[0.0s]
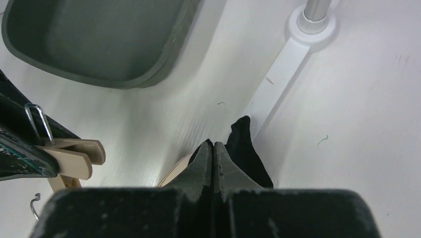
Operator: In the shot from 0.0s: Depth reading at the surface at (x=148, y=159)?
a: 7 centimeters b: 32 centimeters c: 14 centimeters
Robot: b: 32 centimeters
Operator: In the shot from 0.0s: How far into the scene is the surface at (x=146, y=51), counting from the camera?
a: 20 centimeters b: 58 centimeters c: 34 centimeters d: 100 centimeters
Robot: c: 34 centimeters
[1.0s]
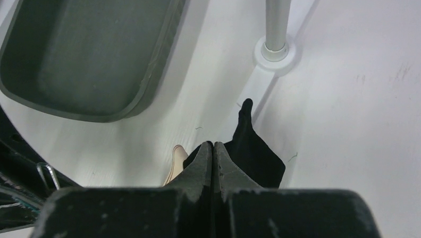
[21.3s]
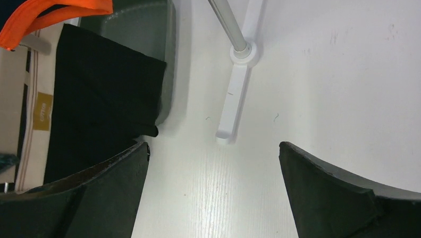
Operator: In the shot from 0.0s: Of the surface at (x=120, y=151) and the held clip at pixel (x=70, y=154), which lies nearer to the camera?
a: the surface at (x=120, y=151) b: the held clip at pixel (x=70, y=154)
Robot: b: the held clip at pixel (x=70, y=154)
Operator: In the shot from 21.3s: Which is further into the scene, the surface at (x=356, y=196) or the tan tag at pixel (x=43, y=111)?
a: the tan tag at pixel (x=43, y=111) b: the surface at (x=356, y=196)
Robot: a: the tan tag at pixel (x=43, y=111)
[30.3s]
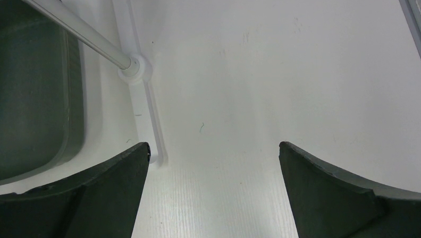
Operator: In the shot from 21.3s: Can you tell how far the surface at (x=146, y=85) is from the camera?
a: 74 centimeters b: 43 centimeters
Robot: b: 43 centimeters
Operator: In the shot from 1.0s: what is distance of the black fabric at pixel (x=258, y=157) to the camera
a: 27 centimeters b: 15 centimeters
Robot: a: 27 centimeters
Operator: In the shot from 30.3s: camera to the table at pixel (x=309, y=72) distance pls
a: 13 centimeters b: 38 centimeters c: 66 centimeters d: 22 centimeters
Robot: b: 38 centimeters
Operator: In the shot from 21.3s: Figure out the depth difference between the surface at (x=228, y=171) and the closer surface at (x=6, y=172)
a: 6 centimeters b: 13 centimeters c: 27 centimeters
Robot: b: 13 centimeters
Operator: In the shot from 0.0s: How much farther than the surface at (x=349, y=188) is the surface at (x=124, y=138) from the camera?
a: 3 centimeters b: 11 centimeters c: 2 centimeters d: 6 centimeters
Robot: d: 6 centimeters
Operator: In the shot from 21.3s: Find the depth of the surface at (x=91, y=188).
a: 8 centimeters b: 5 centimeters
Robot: a: 8 centimeters
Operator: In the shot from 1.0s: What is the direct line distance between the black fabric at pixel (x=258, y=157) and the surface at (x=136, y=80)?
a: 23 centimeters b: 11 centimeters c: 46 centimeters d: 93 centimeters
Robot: a: 23 centimeters
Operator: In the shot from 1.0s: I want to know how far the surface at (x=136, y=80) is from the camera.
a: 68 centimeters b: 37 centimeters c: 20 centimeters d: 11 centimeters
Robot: b: 37 centimeters
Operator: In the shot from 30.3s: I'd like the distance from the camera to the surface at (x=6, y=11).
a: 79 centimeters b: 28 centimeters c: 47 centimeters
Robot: c: 47 centimeters
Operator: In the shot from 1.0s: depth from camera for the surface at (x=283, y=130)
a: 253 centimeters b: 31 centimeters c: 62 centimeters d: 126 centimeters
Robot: b: 31 centimeters
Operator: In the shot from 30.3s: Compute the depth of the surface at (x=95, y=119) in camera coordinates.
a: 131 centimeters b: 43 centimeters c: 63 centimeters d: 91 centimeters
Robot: b: 43 centimeters
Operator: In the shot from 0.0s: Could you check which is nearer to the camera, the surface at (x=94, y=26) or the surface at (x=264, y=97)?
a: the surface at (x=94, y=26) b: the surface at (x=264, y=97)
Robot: b: the surface at (x=264, y=97)
